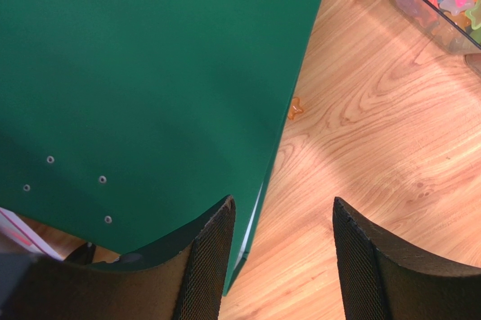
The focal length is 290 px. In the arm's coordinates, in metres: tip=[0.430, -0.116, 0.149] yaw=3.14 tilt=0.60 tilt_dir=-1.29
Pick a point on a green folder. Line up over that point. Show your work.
Green folder: pixel (141, 101)
Spot straight below the gripper: (312, 142)
Error right in the image ≈ -0.136 m
Error up in the image ≈ 0.040 m
Image right, in the arm's axes = (cos(yaw), sin(yaw)) = (cos(3.14), sin(3.14)) = (-1.000, 0.002)
Image up, in the arm's axes = (-sin(yaw), cos(yaw)) = (-0.002, -1.000)
Move = error right * image right + error up * image up = -0.136 * (-1.000, 0.002) + 0.040 * (-0.002, -1.000) = (0.136, -0.040) m
New position = tip + move = (0.430, -0.116) + (0.136, -0.040) = (0.566, -0.156) m
Length of the move = sqrt(0.136^2 + (-0.040)^2) = 0.142 m
Lined up already (within 0.02 m)? 0.142 >= 0.02, so no
